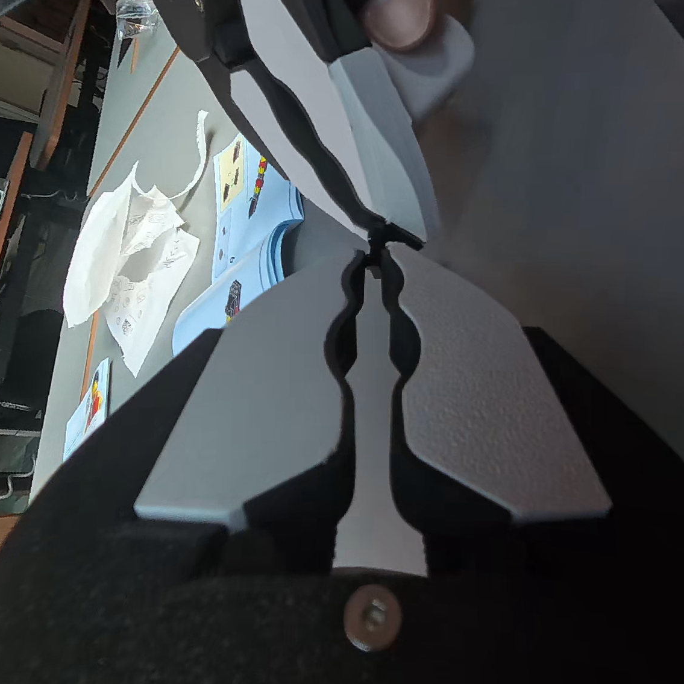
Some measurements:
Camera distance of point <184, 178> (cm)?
45.5 cm
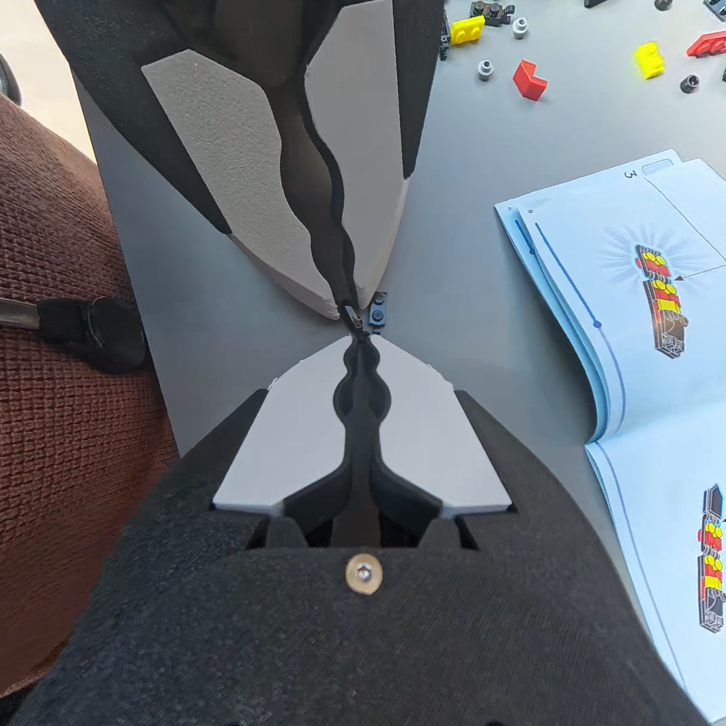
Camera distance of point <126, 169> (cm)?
14.8 cm
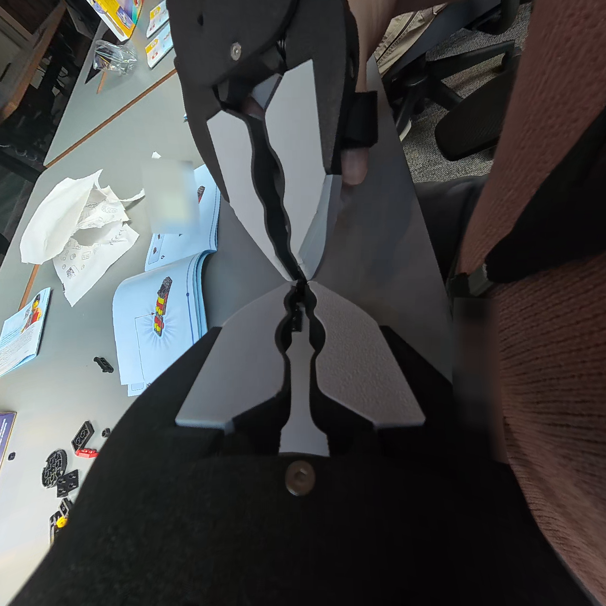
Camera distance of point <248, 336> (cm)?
8.9 cm
